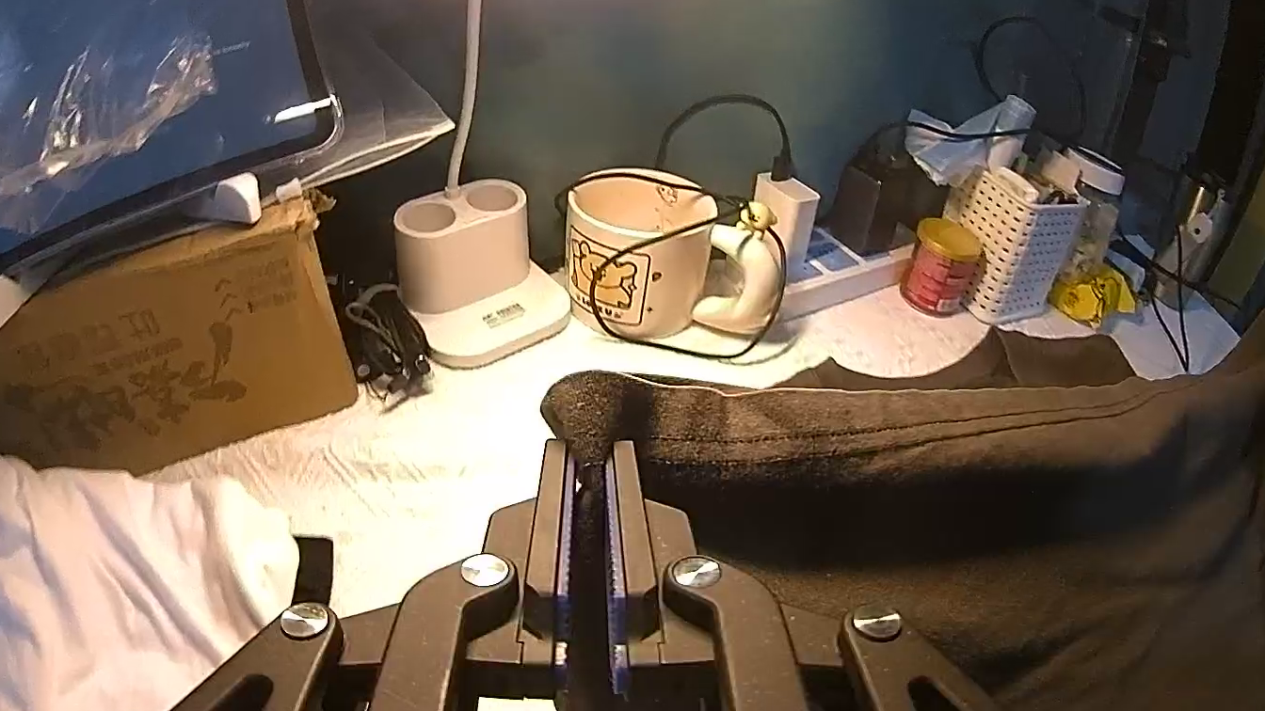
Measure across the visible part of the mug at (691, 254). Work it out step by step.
True size: about 13.1 cm
Endpoints: (566, 254), (776, 254)
Apparent size = 776 - 566 = 210 px
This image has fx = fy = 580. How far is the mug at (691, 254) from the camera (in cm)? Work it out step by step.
Distance = focal length * true size / apparent size = 580 * 13.1 / 210 = 36.2 cm
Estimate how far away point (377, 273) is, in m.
0.373
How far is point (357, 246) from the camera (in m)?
0.362
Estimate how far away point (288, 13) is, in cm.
23.2
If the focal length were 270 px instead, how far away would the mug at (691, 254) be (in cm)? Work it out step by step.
Distance = focal length * true size / apparent size = 270 * 13.1 / 210 = 16.8 cm
